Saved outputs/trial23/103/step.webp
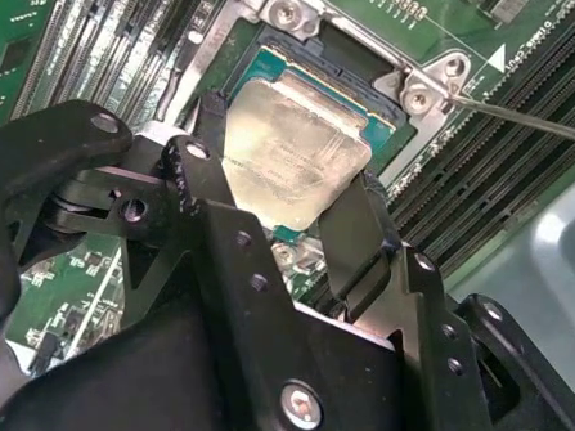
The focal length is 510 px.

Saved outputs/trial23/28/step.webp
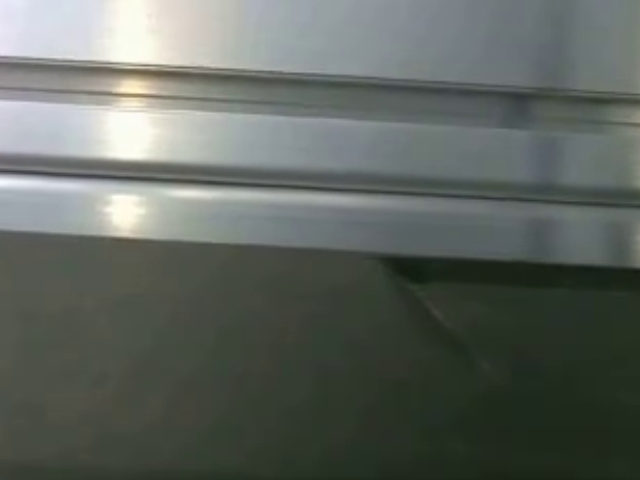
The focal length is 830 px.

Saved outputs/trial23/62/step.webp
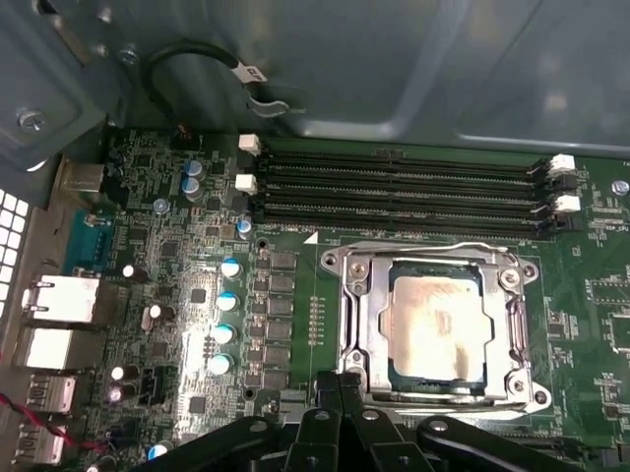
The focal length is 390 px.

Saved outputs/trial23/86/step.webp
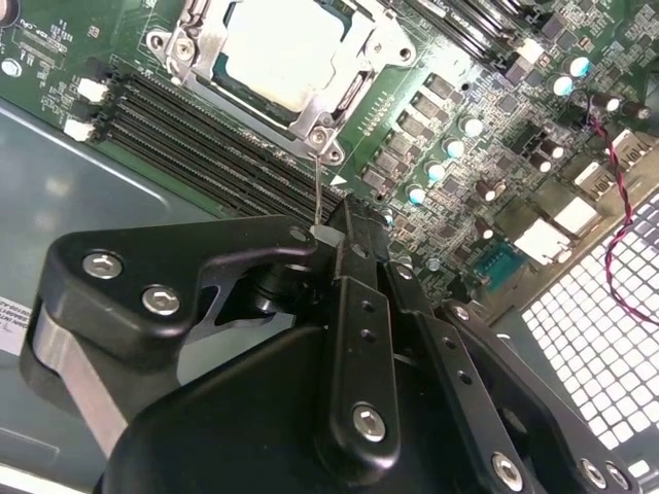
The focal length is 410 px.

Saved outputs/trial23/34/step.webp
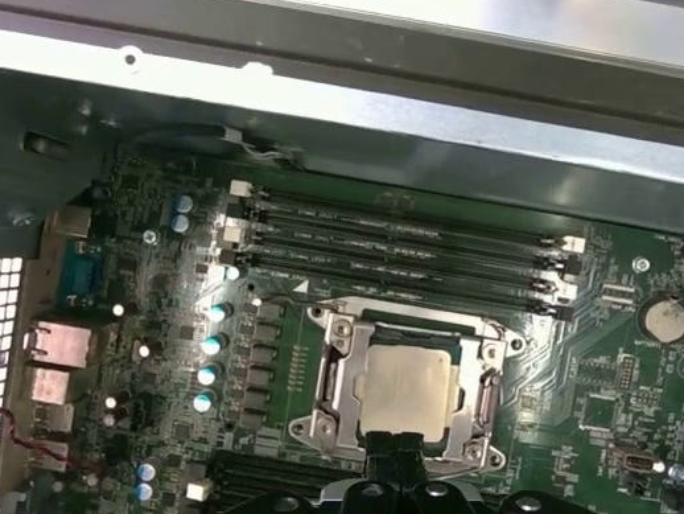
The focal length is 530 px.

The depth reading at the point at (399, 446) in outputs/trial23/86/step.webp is 6 centimetres.
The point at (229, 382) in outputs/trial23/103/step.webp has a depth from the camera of 7 centimetres.
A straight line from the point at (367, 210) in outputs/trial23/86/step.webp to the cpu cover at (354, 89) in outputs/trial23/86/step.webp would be 6 centimetres long.
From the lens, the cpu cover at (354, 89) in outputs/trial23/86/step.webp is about 18 centimetres away.
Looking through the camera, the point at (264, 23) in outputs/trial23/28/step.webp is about 19 centimetres away.
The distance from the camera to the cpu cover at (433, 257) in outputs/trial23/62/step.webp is 18 centimetres.
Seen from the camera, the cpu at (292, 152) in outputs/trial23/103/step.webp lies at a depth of 15 centimetres.
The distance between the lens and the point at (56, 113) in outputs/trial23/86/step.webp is 19 centimetres.
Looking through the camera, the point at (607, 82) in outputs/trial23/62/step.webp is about 15 centimetres away.
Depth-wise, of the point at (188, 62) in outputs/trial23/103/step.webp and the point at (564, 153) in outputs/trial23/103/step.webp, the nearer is the point at (188, 62) in outputs/trial23/103/step.webp.
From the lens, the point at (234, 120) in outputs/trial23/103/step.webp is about 14 centimetres away.
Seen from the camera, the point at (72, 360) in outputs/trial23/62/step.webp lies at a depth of 14 centimetres.
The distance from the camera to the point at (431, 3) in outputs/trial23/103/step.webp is 14 centimetres.
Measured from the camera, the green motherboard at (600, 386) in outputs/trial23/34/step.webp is 24 centimetres away.
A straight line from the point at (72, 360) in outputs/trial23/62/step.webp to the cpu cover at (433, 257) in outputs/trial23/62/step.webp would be 15 centimetres long.
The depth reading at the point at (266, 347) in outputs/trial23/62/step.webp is 16 centimetres.
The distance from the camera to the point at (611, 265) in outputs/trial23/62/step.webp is 19 centimetres.
